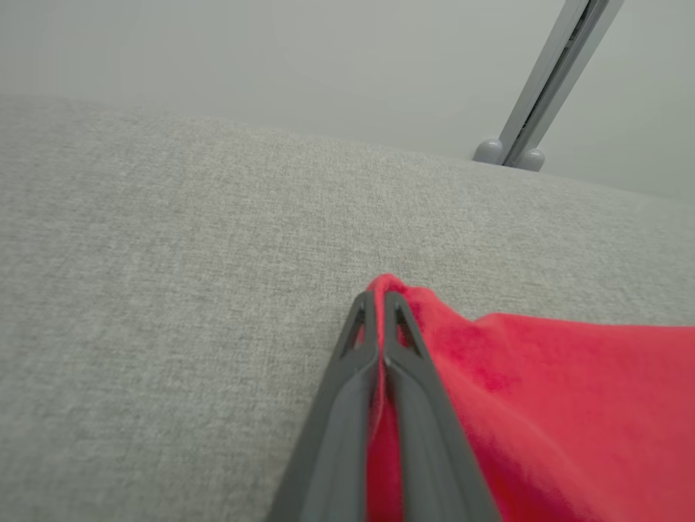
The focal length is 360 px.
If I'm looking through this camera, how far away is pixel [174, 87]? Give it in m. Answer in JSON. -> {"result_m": 0.515}
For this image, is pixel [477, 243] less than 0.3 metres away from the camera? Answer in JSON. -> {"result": true}
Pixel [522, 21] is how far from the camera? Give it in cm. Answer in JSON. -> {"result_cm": 42.7}
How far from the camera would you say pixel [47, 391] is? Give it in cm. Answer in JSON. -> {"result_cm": 9.5}
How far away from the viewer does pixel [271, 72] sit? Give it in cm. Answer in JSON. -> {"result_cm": 49.5}
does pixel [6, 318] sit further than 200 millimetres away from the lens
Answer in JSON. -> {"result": false}
